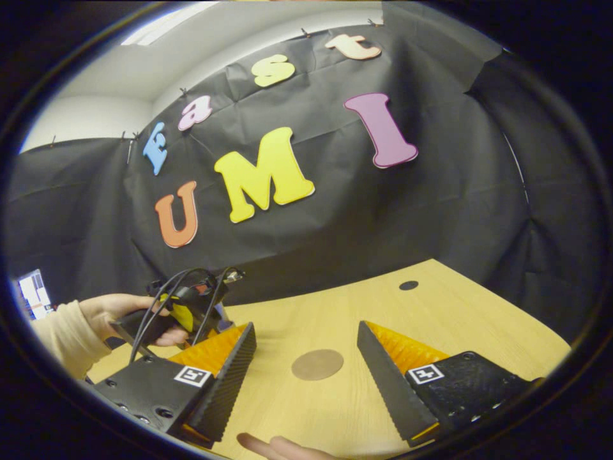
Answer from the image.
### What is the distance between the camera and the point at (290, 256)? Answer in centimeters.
68.2cm.

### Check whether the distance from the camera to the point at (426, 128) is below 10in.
No.

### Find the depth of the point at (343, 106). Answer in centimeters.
56.8cm.

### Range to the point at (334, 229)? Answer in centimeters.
62.9cm.

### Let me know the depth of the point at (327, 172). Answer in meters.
0.615m.

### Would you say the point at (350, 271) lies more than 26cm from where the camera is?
Yes.

